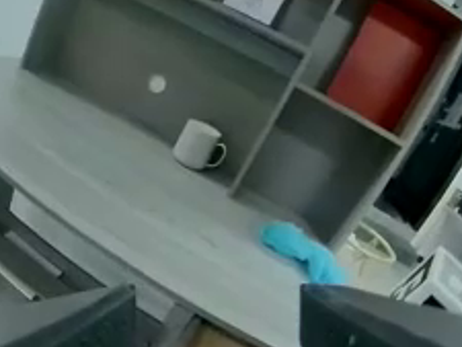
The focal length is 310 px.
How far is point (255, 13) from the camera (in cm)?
69.2
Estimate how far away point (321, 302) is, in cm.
8.2
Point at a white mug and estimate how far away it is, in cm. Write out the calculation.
Pixel: (200, 148)
Edges: (179, 136), (225, 159)
Size in pixels = sqrt((225 - 179)^2 + (159 - 136)^2) = 51 px
Actual size: about 12.4 cm
Depth = focal length * actual size / size in pixels = 310 * 12.4 / 51 = 75.4 cm
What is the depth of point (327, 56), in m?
0.689
